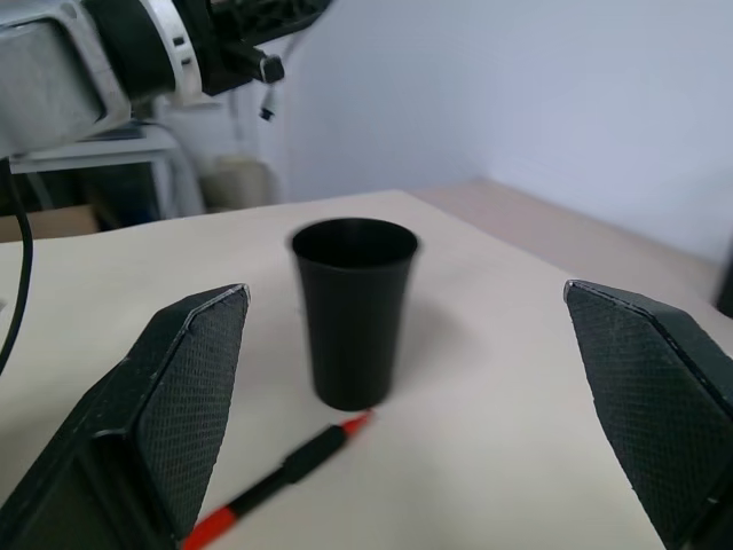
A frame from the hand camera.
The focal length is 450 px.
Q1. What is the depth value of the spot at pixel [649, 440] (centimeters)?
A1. It's about 7.2 centimeters away.

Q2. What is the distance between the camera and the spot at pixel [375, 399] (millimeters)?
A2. About 296 millimeters.

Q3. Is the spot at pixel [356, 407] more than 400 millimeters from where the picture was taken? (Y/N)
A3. N

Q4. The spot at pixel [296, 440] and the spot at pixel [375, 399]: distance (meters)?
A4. Just about 0.056 meters.

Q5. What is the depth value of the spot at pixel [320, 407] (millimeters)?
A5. Approximately 304 millimeters.

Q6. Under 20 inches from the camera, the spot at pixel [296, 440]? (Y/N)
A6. Y

